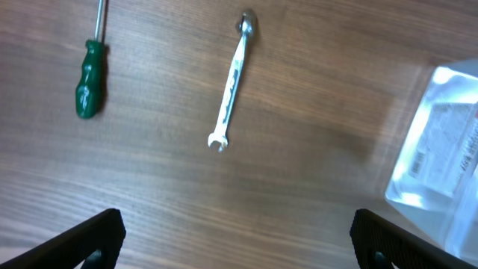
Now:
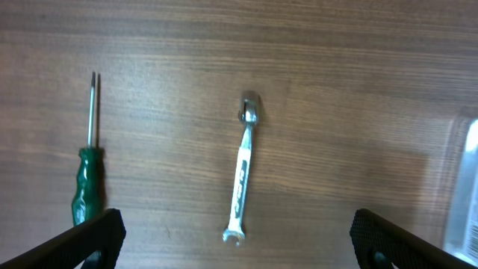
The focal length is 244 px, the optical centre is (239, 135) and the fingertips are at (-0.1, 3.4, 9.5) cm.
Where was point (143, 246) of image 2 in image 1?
[137, 141]
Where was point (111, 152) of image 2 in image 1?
[115, 50]
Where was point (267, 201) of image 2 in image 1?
[250, 116]
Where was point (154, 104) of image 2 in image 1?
[160, 10]
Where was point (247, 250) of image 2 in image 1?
[228, 157]
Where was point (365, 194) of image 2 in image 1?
[336, 122]
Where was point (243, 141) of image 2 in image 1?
[237, 52]
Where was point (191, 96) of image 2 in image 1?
[195, 8]
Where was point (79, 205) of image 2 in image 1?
[83, 91]
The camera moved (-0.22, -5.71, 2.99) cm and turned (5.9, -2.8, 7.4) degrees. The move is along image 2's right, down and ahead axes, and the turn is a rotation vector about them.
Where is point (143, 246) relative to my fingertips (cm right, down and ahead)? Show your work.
Match in image 1: (137, 141)
Lens distortion: small
With the camera's turn undone = (137, 141) rotated by (-5.9, 2.8, -7.4) degrees = (153, 178)
Parallax in y = 178 − 246 = -68 px
Pixels from centre = 178 − 135 = 43 px
Depth = (focal length × move down − pixels from centre × move ahead) / parallax = (244 × (-5.71) − 43 × 2.99) / (-68) = (-1393.24 − 128.57) / (-68) = -1521.81 / (-68) = 22.4 cm
Right of the camera = (x − centre x) × depth / focal length = (143 − 239) × 22.4 / 244 = -8.8 cm
Down from the camera = (y − centre y) × depth / focal length = (246 − 135) × 22.4 / 244 = 10.2 cm
From the fingertips = (right, down, depth) − fingertips = (-8.8, 10.2, 22.4) − (-0.1, 3.4, 9.5) = (-8.7, 6.8, 12.9) cm
If I closed now, would that point be between the fingertips? no
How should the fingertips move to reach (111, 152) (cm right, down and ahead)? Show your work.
Match in image 1: (115, 50)
Lens distortion: small
With the camera's turn undone = (115, 50) rotated by (-5.9, 2.8, -7.4) degrees = (125, 94)
Parallax in y = 94 − 152 = -58 px
Pixels from centre = 94 − 135 = -41 px
Depth = (focal length × move down − pixels from centre × move ahead) / parallax = (244 × (-5.71) − (-41) × 2.99) / (-58) = (-1393.24 − (-122.59)) / (-58) = -1270.65 / (-58) = 21.9 cm
Right of the camera = (x − centre x) × depth / focal length = (111 − 239) × 21.9 / 244 = -11.5 cm
Down from the camera = (y − centre y) × depth / focal length = (152 − 135) × 21.9 / 244 = 1.5 cm
From the fingertips = (right, down, depth) − fingertips = (-11.5, 1.5, 21.9) − (-0.1, 3.4, 9.5) = (-11.4, -1.9, 12.4) cm
If I closed now, would that point be between the fingertips? no
